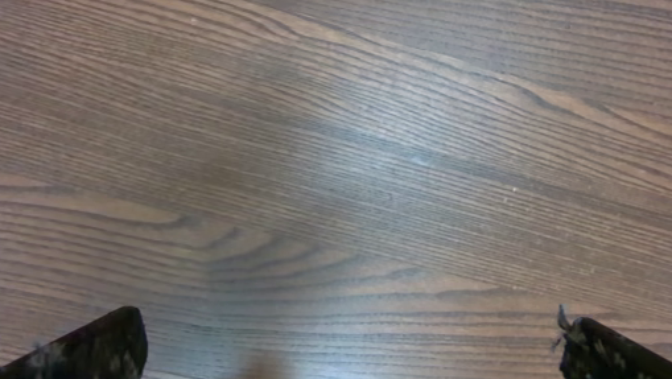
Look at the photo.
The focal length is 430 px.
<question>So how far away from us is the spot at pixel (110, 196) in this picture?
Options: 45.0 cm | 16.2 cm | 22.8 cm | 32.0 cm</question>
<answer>32.0 cm</answer>
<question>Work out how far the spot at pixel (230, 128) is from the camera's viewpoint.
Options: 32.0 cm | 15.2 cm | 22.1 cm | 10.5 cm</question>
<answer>32.0 cm</answer>
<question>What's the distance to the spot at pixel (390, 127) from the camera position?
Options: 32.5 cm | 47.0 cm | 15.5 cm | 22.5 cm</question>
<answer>32.5 cm</answer>
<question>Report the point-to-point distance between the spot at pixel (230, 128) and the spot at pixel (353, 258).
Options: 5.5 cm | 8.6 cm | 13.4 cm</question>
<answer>13.4 cm</answer>
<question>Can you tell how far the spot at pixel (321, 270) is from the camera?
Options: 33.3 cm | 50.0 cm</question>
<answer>33.3 cm</answer>
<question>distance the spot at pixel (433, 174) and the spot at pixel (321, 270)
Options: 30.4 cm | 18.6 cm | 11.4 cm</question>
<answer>11.4 cm</answer>
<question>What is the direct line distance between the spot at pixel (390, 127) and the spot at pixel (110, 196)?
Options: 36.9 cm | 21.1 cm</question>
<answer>21.1 cm</answer>
